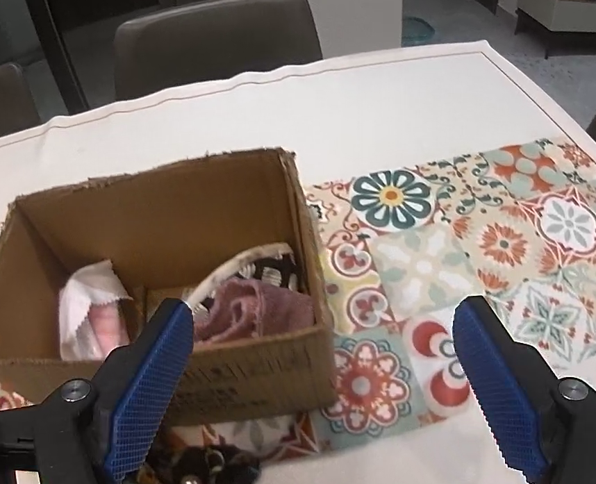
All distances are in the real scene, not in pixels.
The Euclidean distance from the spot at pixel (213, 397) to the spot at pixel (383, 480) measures 15 cm.
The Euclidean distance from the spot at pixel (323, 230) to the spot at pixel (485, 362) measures 36 cm.
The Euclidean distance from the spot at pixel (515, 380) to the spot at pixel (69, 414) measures 9 cm.
